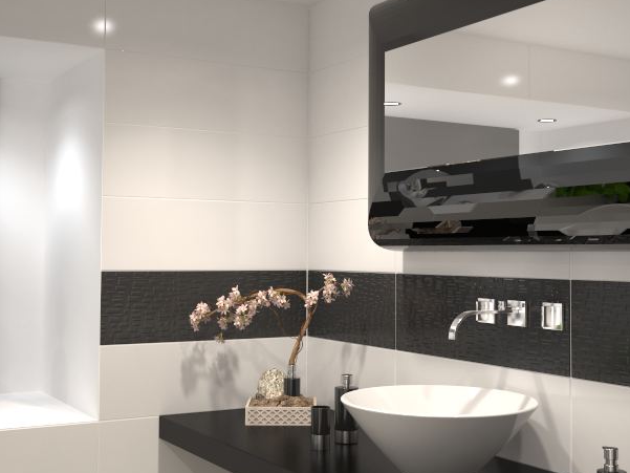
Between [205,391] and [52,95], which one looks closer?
[205,391]

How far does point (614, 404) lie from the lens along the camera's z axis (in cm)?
251

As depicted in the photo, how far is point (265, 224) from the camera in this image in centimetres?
385

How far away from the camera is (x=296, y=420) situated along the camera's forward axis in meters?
3.42

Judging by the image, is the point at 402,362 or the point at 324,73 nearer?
the point at 402,362

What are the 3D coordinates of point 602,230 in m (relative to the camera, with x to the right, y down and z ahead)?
(0.72, -0.02, 2.32)

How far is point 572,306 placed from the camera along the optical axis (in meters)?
2.65

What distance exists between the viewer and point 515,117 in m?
2.48

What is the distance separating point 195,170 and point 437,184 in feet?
4.08

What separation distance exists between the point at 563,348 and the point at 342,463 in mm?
738

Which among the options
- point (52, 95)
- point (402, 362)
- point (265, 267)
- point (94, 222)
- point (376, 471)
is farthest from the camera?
point (52, 95)

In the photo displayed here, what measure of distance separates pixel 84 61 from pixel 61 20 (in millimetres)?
321

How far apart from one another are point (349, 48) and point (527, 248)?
4.47ft

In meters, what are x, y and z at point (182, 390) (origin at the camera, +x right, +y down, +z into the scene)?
(-0.52, 0.60, 3.65)

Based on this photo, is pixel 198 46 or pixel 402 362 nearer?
pixel 402 362

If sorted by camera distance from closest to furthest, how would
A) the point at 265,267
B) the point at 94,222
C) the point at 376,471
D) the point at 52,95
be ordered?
the point at 376,471 → the point at 94,222 → the point at 265,267 → the point at 52,95

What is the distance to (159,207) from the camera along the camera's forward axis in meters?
3.61

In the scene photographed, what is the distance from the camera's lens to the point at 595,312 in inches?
101

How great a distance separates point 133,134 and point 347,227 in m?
0.91

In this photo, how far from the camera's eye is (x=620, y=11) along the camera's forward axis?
218 cm

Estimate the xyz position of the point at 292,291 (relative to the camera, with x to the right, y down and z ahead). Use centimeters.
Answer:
(-8, 21, 353)

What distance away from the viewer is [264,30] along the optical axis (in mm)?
3857

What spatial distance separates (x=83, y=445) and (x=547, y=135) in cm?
208
